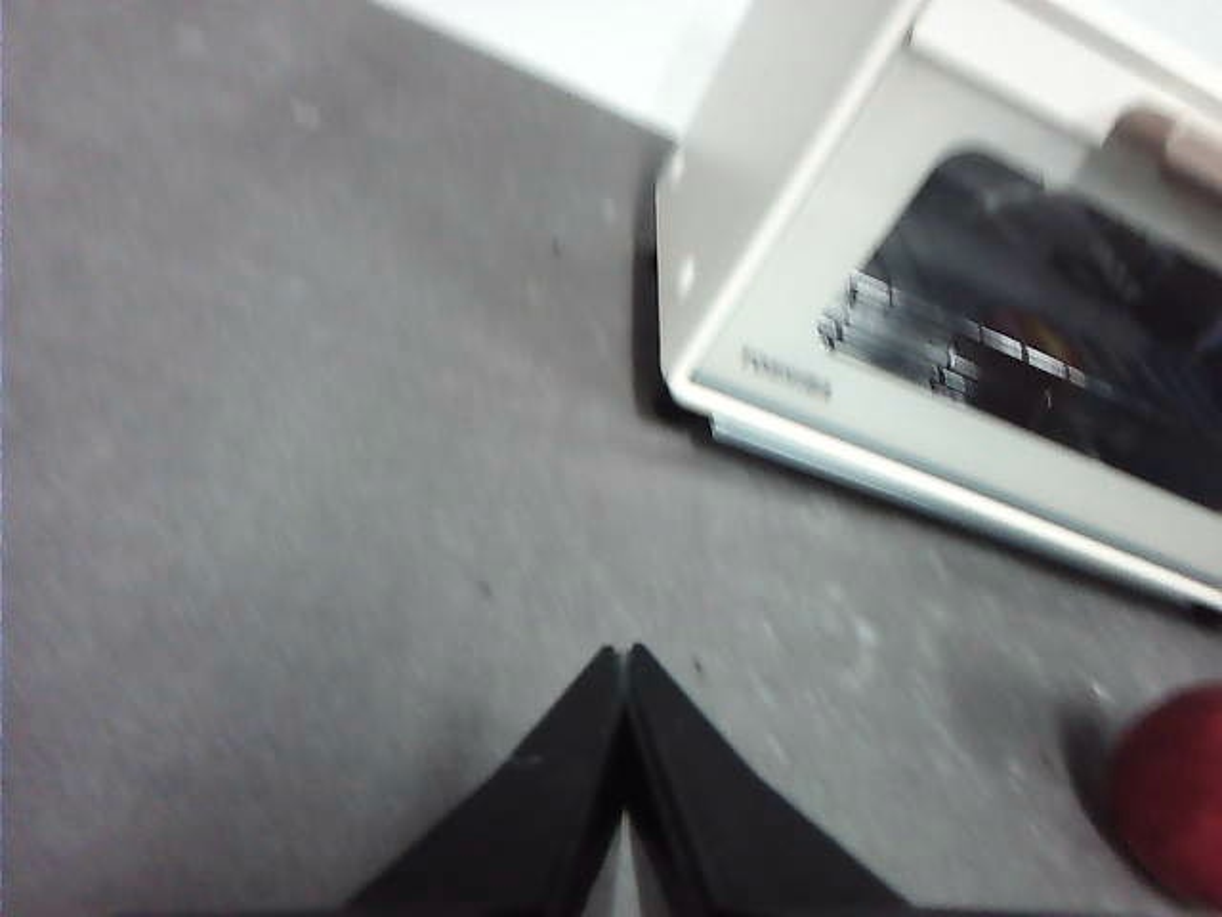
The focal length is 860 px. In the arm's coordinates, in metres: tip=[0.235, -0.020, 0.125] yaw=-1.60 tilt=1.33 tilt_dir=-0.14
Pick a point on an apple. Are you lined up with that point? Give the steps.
Apple: pixel (1175, 791)
Where the gripper would land if lowered vertically: below the image
Offset right in the image ~ 0.234 m
Offset up in the image ~ 0.089 m
Image right, in the arm's axes = (cos(yaw), sin(yaw)) = (cos(-1.60), sin(-1.60)) = (-0.029, -1.000)
Image up, in the arm's axes = (-sin(yaw), cos(yaw)) = (1.000, -0.029)
Move = offset right * image right + offset up * image up = 0.234 * (-0.029, -1.000) + 0.089 * (1.000, -0.029) = (0.082, -0.237) m
Target = tip + move = (0.235, -0.020) + (0.082, -0.237) = (0.317, -0.257) m
Distance to move = sqrt(0.082**2 + (-0.237)**2) = 0.251 m
Lined up (within 0.02 m)? 0.251 >= 0.02, so no
